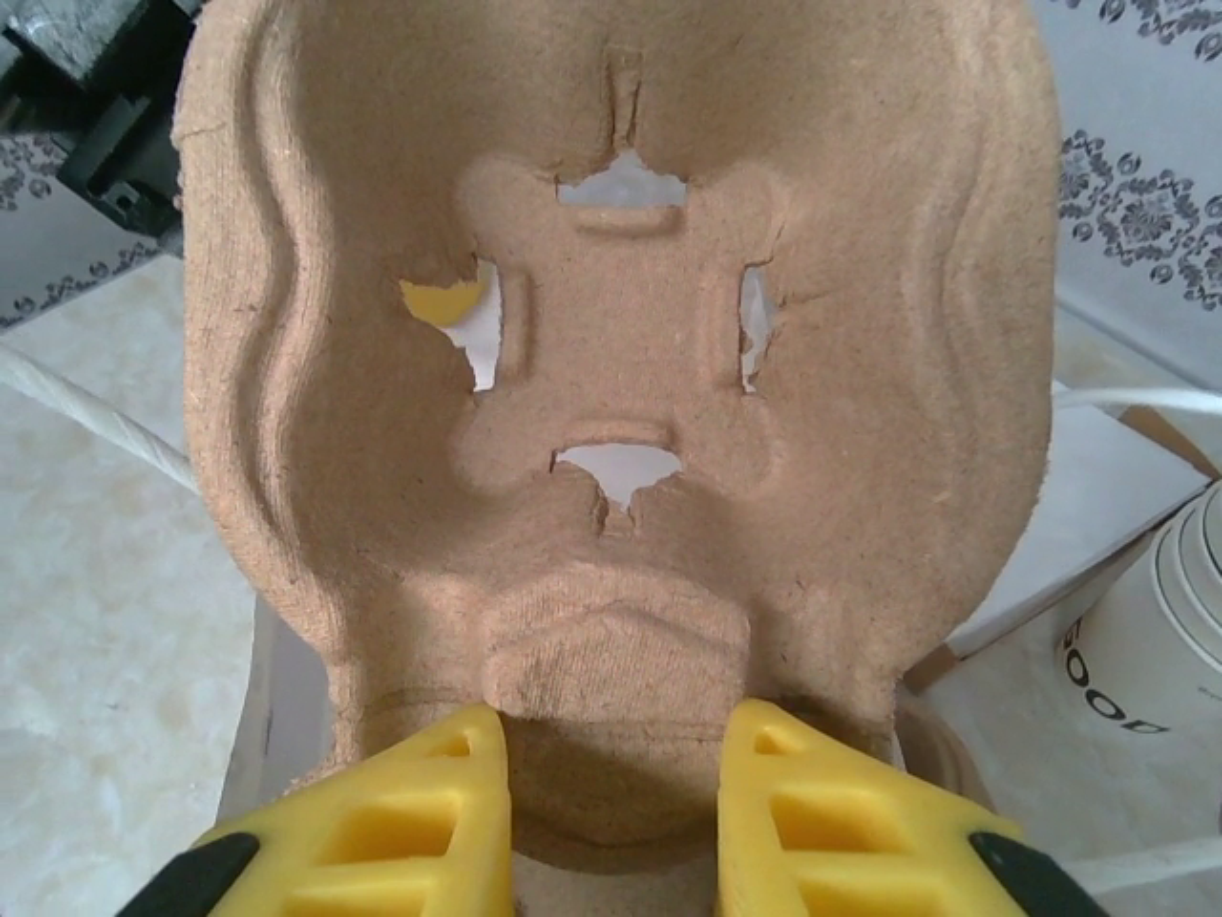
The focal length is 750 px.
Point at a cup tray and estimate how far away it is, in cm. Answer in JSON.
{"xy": [611, 249], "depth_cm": 12.8}
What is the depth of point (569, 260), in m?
0.128
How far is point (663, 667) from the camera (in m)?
0.087
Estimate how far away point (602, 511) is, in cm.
10.8
